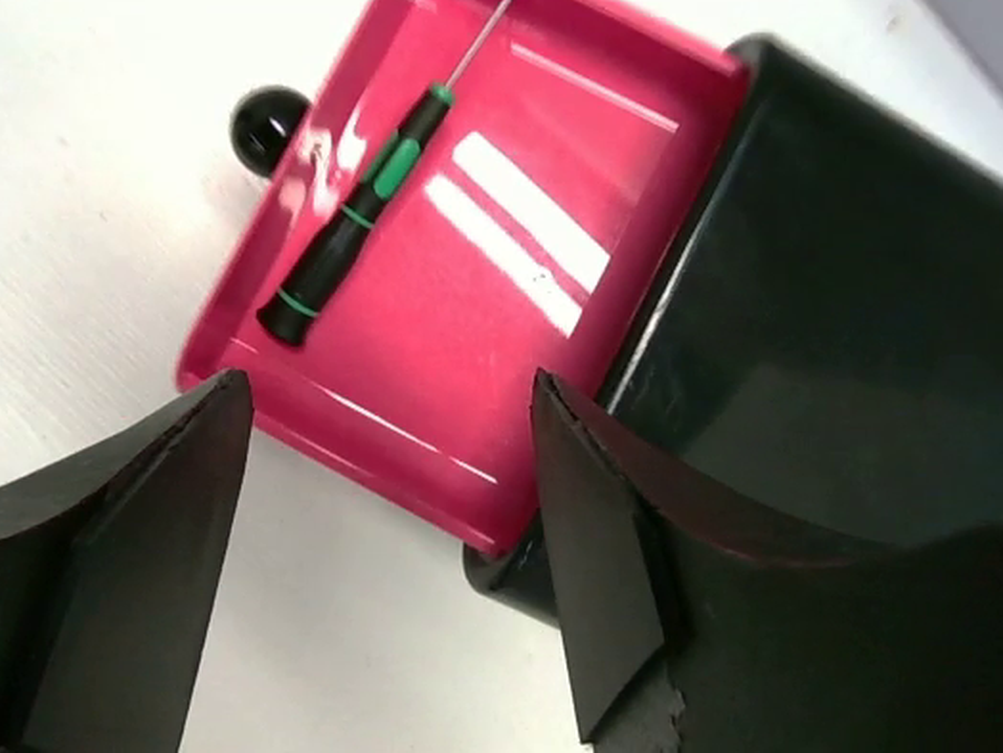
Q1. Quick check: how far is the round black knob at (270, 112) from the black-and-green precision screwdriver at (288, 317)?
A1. Best guess: 0.067 m.

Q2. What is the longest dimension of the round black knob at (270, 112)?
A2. It comes to about 0.028 m.

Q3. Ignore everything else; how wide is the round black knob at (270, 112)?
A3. roughly 0.019 m

